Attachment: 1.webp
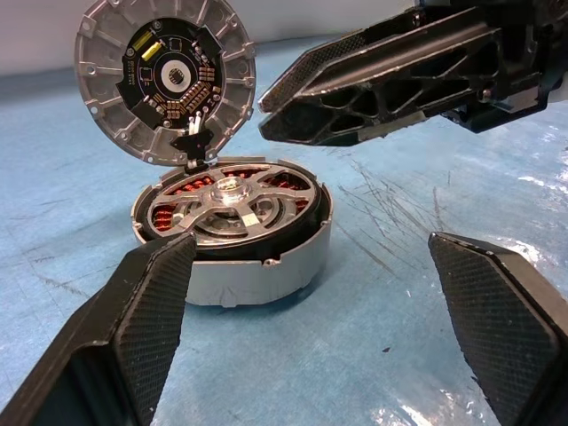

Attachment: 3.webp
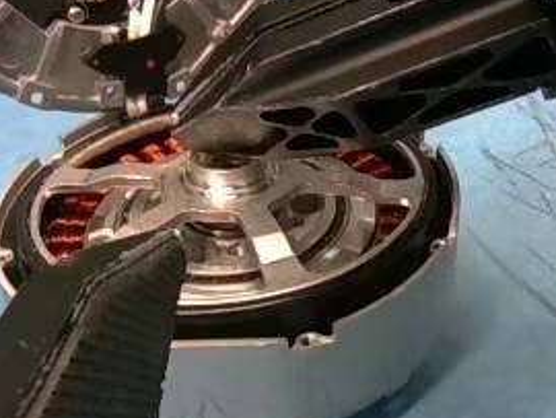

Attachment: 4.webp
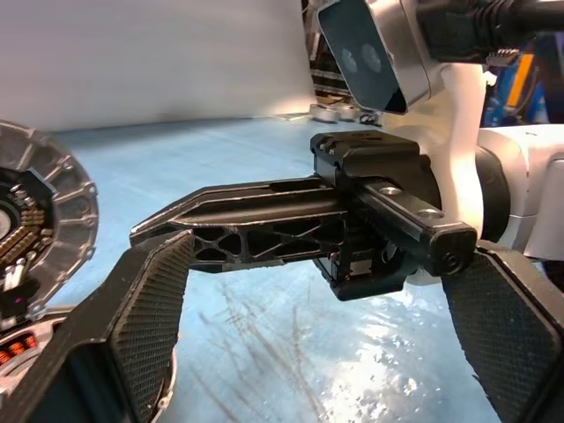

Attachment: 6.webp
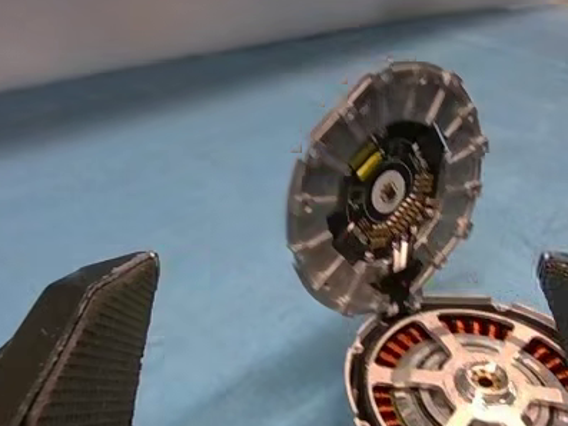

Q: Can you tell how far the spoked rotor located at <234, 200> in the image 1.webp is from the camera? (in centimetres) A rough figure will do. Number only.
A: 16
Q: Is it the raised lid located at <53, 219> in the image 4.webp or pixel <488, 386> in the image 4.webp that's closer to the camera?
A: pixel <488, 386> in the image 4.webp
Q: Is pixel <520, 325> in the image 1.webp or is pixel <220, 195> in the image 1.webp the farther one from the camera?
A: pixel <220, 195> in the image 1.webp
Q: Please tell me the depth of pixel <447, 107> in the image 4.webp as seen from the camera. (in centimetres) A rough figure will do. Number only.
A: 11
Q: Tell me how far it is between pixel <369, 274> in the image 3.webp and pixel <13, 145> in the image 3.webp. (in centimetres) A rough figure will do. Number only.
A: 16
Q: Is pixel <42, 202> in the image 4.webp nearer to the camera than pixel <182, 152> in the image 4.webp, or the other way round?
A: pixel <42, 202> in the image 4.webp
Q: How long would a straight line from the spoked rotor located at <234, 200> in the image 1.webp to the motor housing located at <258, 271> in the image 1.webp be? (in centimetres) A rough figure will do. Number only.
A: 4
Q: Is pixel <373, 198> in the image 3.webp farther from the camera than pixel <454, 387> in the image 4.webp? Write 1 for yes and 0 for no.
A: 0
